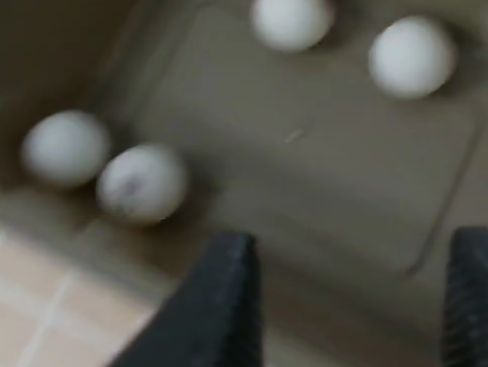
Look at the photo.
[request] The ball @ <413, 49> width? Round it.
[reply] 4 cm
